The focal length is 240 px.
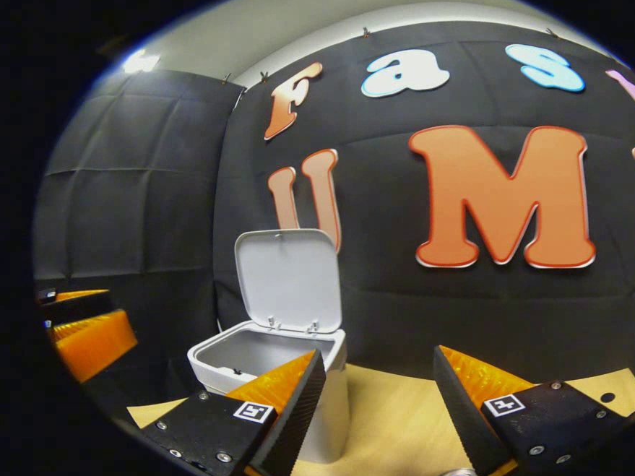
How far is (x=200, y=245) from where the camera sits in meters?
0.780

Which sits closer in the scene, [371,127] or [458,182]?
[458,182]

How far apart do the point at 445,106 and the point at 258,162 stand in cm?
57.6

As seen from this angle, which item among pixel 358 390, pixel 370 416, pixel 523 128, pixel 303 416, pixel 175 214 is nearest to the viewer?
pixel 303 416

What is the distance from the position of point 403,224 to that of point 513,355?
40.0cm

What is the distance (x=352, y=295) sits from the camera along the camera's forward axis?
20.25 inches

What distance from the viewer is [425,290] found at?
1.321ft

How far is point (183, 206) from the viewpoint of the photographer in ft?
2.354

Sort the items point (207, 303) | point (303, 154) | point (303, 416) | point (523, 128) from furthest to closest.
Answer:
point (207, 303)
point (303, 154)
point (523, 128)
point (303, 416)

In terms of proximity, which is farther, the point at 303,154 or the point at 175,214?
the point at 175,214

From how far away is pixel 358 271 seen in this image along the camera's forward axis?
496 millimetres

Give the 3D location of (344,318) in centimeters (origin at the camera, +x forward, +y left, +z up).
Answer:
(53.8, -6.2, -22.8)

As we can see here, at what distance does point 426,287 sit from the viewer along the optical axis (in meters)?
0.401

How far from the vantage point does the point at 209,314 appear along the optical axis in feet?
2.508

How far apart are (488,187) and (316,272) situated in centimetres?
34.2

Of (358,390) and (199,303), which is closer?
(358,390)

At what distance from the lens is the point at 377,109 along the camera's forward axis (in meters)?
0.462

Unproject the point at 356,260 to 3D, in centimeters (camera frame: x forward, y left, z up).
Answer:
(49.7, -8.5, -5.6)

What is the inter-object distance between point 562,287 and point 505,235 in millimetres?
166

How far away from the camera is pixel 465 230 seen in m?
0.345

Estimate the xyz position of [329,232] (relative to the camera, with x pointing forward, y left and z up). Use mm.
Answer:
(528, -28, 15)

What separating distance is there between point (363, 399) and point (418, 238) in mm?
440

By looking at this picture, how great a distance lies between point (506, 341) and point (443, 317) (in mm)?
151
